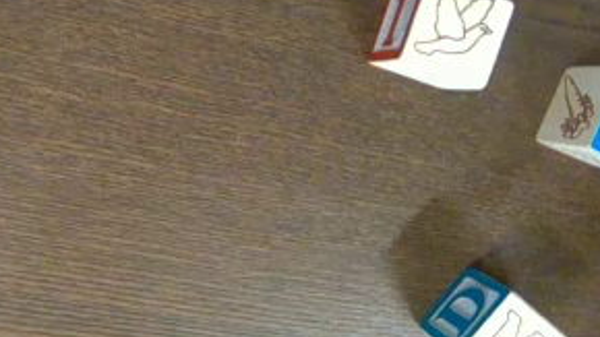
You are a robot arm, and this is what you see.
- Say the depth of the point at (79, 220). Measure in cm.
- 22.9 cm
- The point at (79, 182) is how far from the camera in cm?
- 22.8 cm
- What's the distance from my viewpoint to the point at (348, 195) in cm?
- 25.4 cm
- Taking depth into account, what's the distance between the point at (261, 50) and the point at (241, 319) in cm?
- 9.8 cm
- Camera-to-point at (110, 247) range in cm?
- 23.3 cm
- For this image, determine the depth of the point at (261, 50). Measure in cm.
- 23.9 cm
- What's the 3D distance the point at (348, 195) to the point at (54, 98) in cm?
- 11.2 cm
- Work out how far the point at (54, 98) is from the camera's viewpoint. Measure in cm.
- 22.2 cm
